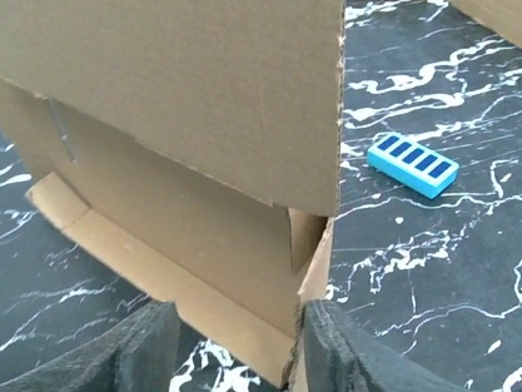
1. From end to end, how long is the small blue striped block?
6.0 cm
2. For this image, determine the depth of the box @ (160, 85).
15.5 cm
